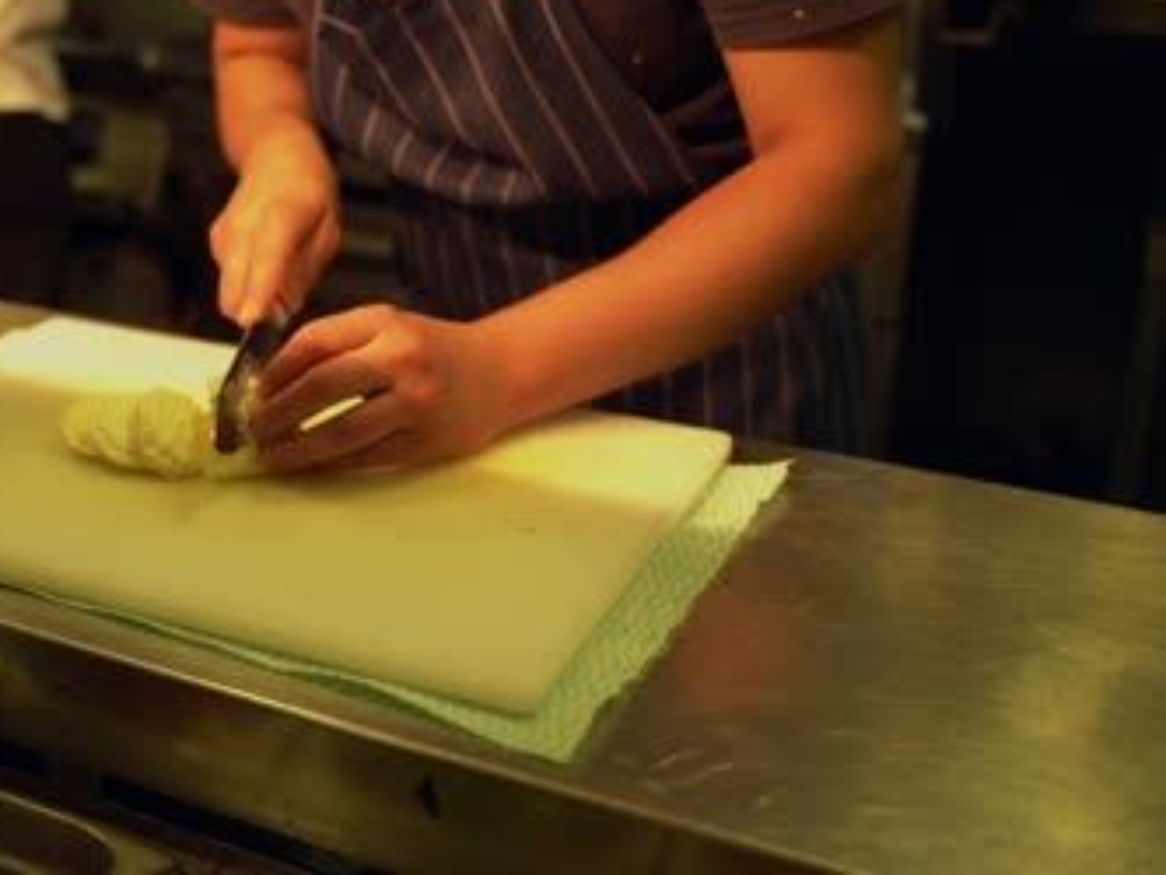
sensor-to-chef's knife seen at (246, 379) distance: 1.75 m
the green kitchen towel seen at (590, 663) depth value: 1.54 m
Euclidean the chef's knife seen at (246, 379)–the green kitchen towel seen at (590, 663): 0.32 m
